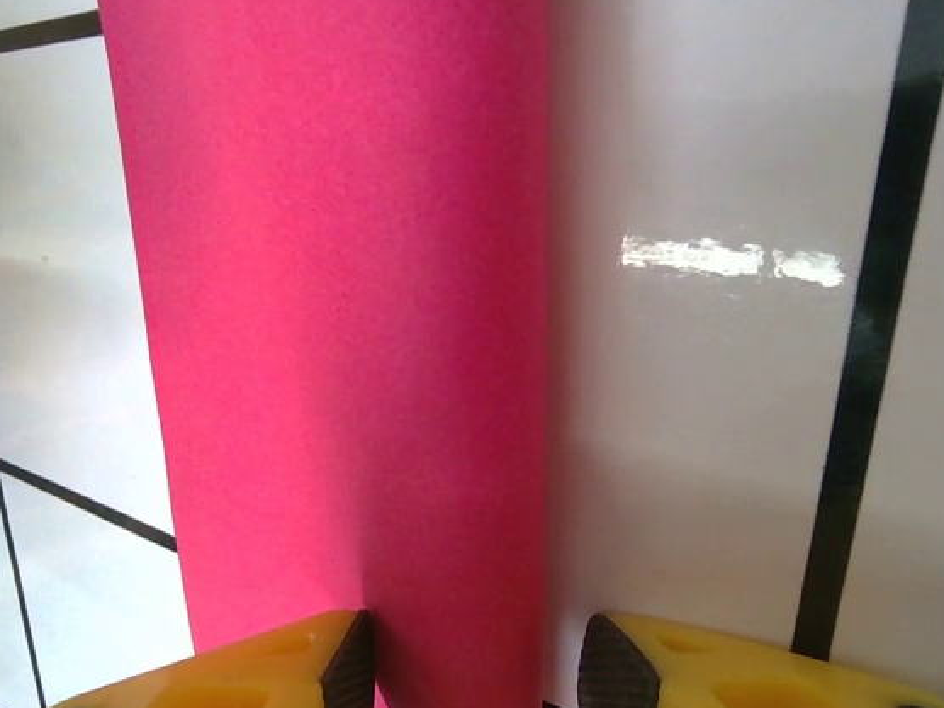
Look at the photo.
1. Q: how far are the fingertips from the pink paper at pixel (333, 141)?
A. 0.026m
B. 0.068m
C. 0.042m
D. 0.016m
B
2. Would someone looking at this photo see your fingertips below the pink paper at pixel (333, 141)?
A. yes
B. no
A
